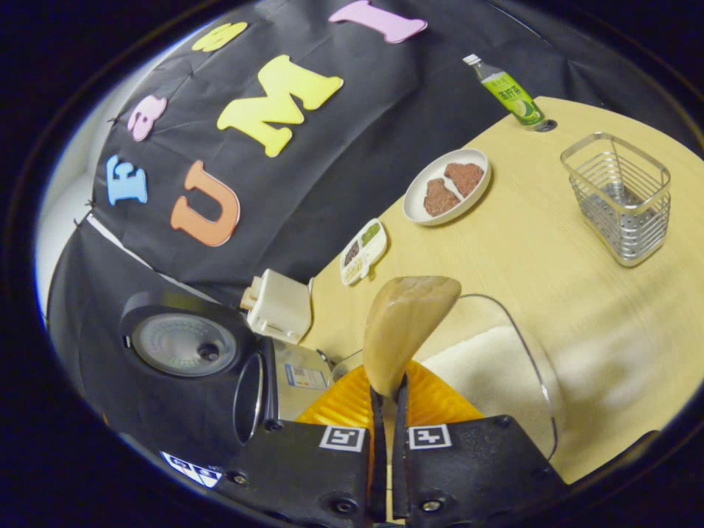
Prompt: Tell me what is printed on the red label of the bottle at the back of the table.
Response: The bottle's label is green, not red.

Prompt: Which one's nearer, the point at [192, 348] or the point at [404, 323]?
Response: the point at [404, 323]

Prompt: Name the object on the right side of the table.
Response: It is a metal wire basket.

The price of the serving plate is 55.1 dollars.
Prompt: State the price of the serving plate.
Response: 55.1 dollars

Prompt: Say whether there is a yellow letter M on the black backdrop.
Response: Yes, a yellow letter M is on the black backdrop.

